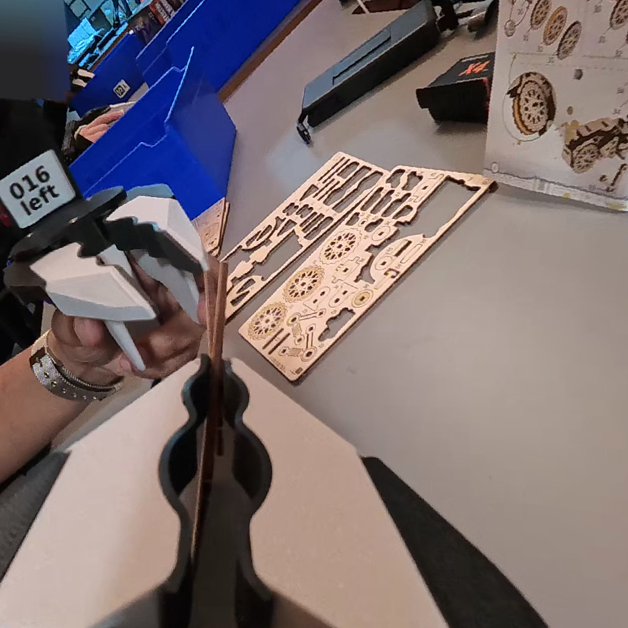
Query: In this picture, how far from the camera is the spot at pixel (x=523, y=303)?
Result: around 0.26 metres
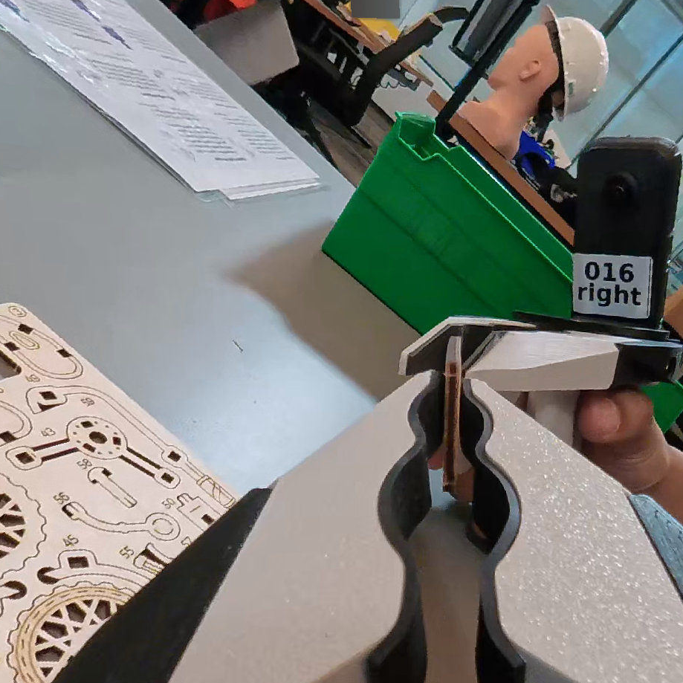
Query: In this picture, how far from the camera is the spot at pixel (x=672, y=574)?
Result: around 0.07 metres
